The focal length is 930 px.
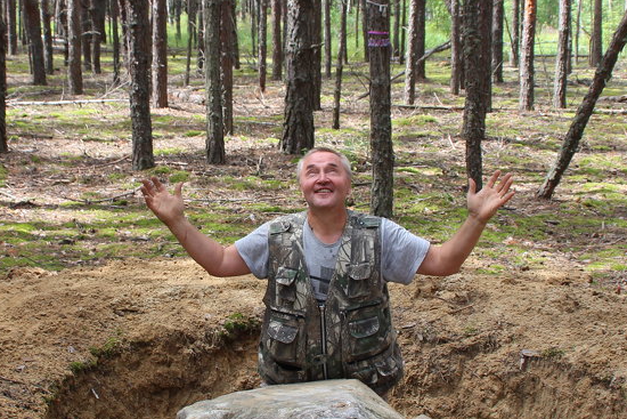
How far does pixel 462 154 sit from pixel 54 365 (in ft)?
29.7

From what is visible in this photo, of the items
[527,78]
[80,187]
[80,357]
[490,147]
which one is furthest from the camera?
[527,78]

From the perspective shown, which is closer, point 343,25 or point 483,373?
point 483,373

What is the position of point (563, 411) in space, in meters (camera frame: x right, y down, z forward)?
(1.53, 1.24, 5.86)

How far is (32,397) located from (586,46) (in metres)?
53.3

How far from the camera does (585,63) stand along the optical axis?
1413 inches

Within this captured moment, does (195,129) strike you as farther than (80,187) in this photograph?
Yes

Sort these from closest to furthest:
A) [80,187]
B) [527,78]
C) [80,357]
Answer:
[80,357], [80,187], [527,78]

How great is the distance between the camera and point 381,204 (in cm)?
798

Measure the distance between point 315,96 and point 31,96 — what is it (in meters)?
8.39

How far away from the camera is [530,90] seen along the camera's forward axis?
19193mm

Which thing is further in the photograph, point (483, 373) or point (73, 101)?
point (73, 101)

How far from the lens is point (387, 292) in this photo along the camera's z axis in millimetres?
4929

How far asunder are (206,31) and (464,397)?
7283 millimetres

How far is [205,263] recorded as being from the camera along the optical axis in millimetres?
4759

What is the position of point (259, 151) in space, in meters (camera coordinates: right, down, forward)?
(-0.79, -0.84, 13.37)

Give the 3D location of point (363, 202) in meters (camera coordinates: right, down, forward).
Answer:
(0.54, -0.08, 10.33)

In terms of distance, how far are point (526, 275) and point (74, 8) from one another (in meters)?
14.7

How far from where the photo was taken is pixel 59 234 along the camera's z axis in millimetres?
8840

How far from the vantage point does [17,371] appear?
5.49 m

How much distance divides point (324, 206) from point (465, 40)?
635 cm

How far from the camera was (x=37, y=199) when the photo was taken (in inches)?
404

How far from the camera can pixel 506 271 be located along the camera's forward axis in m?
7.79
